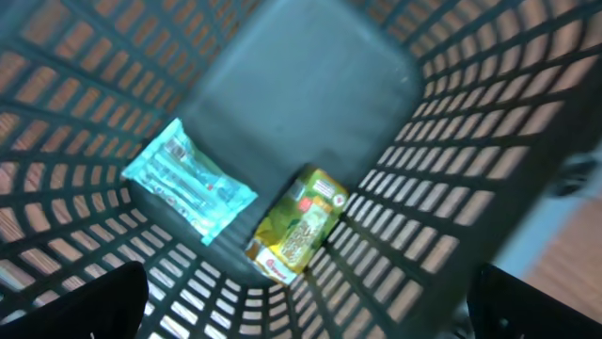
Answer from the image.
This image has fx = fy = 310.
[request] Depth of the teal packet at pixel 189,192 from the viewer, in centimetres?
[reply] Around 35.0 centimetres.
[request] What depth does the camera see the spot at pixel 363,55 at, in centimetres?
[reply] Around 39.0 centimetres.
[request] Is the camera more than 20 centimetres away from the spot at pixel 97,249? (yes/no)
[reply] Yes.
[request] How much distance separates the camera from the yellow-green packet at pixel 296,226, in centimetres?
[reply] Around 33.7 centimetres.
[request] how far is the teal packet at pixel 189,192 from the yellow-green packet at pixel 296,226 in real life
Report lengths in centimetres.
[reply] Around 12.9 centimetres.
[request] Distance from camera: which is greater, the spot at pixel 331,314 or the spot at pixel 298,249?
[reply] The spot at pixel 298,249.
[request] The spot at pixel 313,272 is how far from the camera, in centimetres?
[reply] Around 31.5 centimetres.
[request] For the log: distance between the spot at pixel 313,272 and the spot at pixel 118,23, in centimetres?
[reply] Around 27.0 centimetres.
